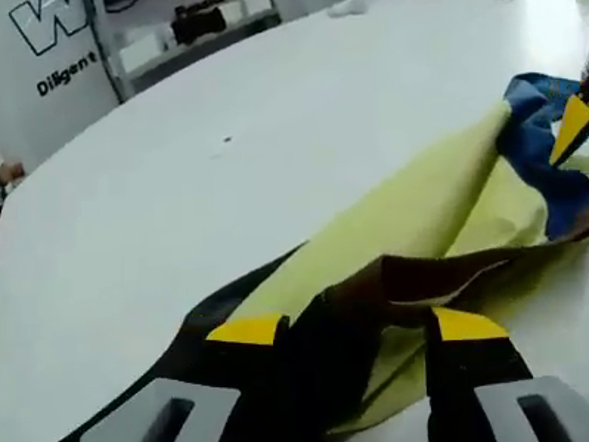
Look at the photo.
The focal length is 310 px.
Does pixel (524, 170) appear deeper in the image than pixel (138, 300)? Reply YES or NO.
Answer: NO
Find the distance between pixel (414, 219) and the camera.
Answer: The camera is 0.165 metres from pixel (414, 219).
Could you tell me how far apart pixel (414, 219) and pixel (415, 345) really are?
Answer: roughly 0.069 metres
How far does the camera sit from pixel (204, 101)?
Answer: Estimated at 0.527 metres.
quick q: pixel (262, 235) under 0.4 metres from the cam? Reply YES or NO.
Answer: YES
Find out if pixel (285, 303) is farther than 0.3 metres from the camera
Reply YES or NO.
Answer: NO
